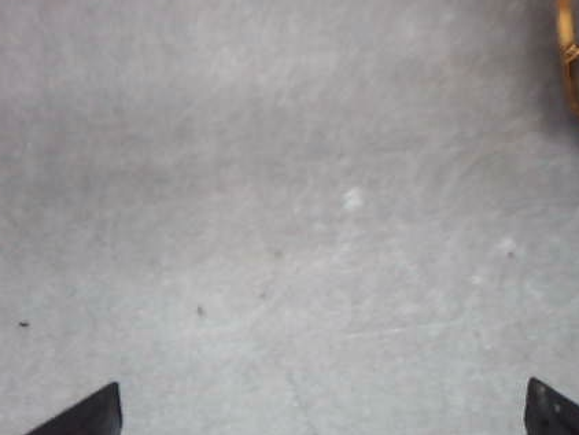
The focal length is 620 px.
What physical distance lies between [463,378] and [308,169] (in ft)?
0.396

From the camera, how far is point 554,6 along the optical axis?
12.03 inches

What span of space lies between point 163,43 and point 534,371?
0.228 meters

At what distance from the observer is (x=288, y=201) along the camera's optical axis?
28.6cm

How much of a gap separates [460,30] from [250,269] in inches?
5.98

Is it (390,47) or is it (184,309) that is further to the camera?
(390,47)

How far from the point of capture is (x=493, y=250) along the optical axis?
29.0 cm

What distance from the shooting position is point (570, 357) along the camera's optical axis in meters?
0.287

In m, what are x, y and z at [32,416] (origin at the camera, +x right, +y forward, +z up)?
(-0.108, 0.266, -0.084)

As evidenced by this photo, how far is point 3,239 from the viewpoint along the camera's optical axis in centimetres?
27.4

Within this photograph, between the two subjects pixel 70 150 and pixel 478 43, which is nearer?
pixel 70 150

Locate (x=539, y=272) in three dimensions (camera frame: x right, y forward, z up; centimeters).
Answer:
(11.9, 29.1, -2.6)

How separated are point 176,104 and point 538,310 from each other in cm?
19.3

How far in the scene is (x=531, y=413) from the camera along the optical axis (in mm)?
119

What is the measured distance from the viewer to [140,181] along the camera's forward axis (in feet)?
0.923

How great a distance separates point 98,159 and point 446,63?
167 mm

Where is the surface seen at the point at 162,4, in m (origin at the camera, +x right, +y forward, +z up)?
(-0.057, 0.291, 0.095)

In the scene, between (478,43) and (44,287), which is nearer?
(44,287)

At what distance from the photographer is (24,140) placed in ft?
0.916

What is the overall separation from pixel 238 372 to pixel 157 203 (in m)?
0.083

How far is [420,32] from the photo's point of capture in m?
0.299
